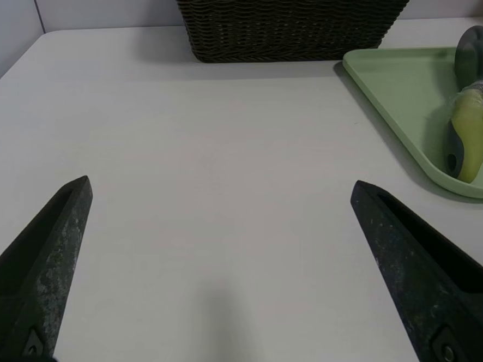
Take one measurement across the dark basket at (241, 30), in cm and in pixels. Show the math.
Real span ~ 23.8 cm
Opposite edges: (187, 31), (386, 31)
Span in the image = 386 - 187 = 199 px
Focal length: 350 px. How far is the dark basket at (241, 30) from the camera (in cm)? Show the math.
Depth = focal length * real span / span in the image = 350 * 23.8 / 199 = 41.9 cm
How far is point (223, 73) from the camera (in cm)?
43.1
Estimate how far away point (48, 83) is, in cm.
43.3
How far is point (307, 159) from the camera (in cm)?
29.9
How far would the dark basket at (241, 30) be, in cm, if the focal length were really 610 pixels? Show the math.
Depth = focal length * real span / span in the image = 610 * 23.8 / 199 = 73.0 cm
